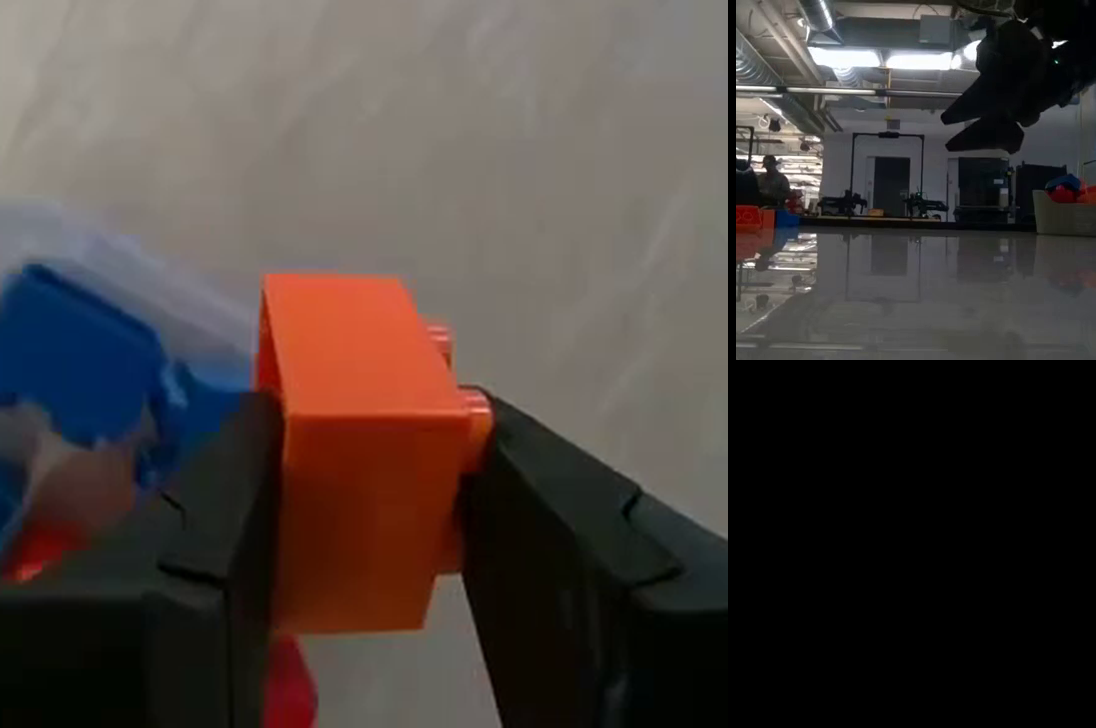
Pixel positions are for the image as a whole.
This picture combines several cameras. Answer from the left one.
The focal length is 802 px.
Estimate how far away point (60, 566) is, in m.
0.064
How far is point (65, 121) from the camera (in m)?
0.173
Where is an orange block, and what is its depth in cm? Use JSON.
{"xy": [359, 445], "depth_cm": 7.8}
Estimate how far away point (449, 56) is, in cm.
19.3
